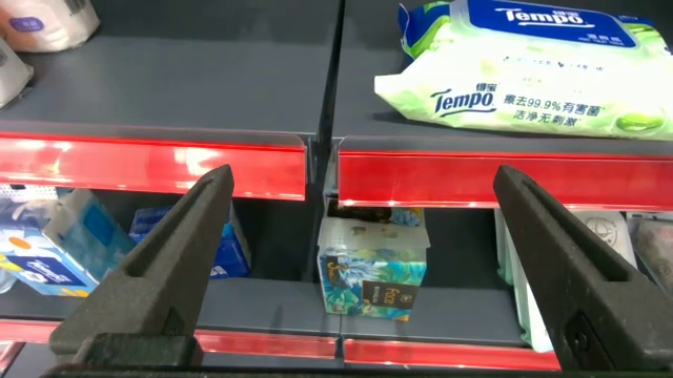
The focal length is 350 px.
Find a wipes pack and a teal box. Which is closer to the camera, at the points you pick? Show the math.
Wipes pack: pixel (519, 67), depth: about 20.1 cm
Teal box: pixel (372, 263), depth: about 42.5 cm
Comparison: 20.1 < 42.5
Answer: wipes pack
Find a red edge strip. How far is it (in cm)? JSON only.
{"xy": [221, 341], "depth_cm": 57.7}
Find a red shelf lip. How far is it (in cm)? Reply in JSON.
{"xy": [61, 161], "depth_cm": 25.1}
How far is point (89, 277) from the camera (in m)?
0.537
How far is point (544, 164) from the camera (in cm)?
22.3
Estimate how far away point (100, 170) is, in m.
0.251
